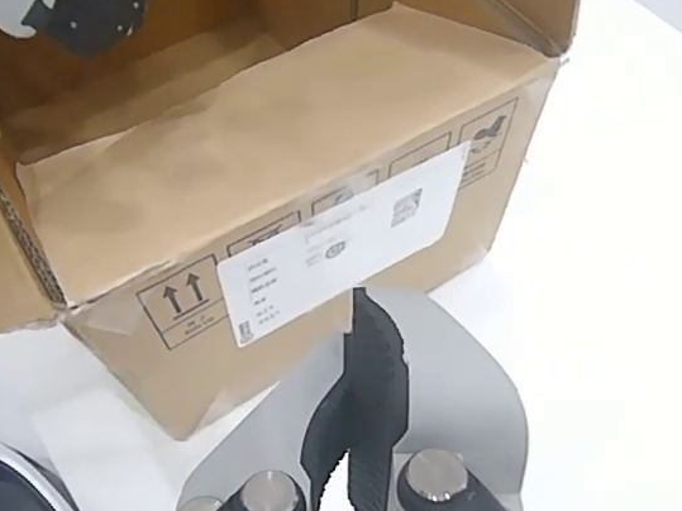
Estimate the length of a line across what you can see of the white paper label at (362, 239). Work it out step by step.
Actual size ≈ 12.5 cm
Endpoints: (227, 306), (455, 194)
Apparent size = √((455 - 227)² + (306 - 194)²) = 254 px
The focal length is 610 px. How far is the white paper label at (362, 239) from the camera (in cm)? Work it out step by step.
Distance = focal length · actual size / apparent size = 610 · 12.5 / 254 = 30.0 cm
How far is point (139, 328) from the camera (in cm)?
24.1
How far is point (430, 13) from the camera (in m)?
0.319
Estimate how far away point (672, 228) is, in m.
0.414
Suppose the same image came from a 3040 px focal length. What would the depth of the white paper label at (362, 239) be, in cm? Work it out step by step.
Distance = focal length · actual size / apparent size = 3040 · 12.5 / 254 = 149.6 cm
